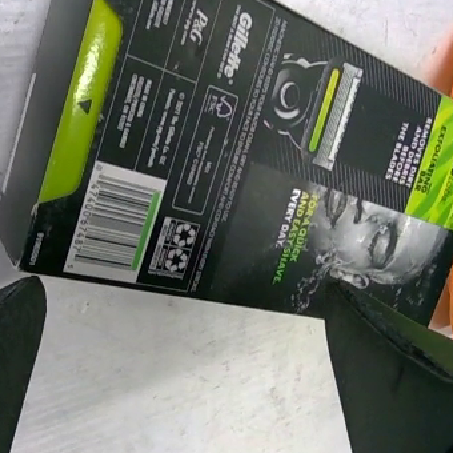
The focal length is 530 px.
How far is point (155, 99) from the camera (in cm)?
14.5
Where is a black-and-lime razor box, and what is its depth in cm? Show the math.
Location: (213, 149)
Edge pixels: (210, 300), (290, 10)
Size in the image = √((290 - 210)² + (300 - 10)²) = 301 px
Actual size ≈ 9.4 cm
Depth = focal length · actual size / size in the image = 530 · 9.4 / 301 = 16.6 cm
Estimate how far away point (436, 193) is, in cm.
21.1
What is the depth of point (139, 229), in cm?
15.3
